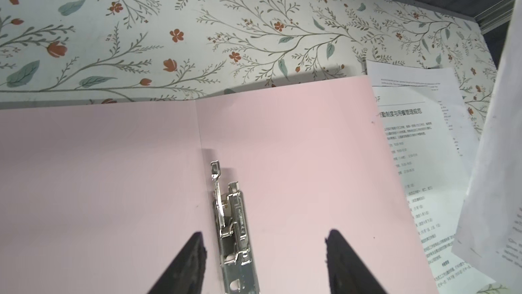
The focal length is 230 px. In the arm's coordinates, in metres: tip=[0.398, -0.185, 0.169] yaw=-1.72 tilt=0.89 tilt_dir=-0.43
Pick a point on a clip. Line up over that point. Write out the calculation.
Clip: at (236, 240)
Where the gripper would land: (212, 226)
Offset right in the picture: about 0.023 m
Offset up in the picture: about -0.013 m
Picture right, in the arm's axes = (cos(yaw), sin(yaw)) = (cos(-1.72), sin(-1.72)) = (-0.149, -0.989)
Picture up, in the arm's axes = (-sin(yaw), cos(yaw)) = (0.989, -0.149)
Move = offset right * picture right + offset up * picture up = 0.023 * (-0.149, -0.989) + (-0.013) * (0.989, -0.149) = (-0.016, -0.021) m
New position = tip + move = (0.398, -0.185) + (-0.016, -0.021) = (0.382, -0.206) m
Distance to move = sqrt((-0.016)^2 + (-0.021)^2) = 0.026 m
Lined up already (within 0.02 m)? 0.026 >= 0.02, so no
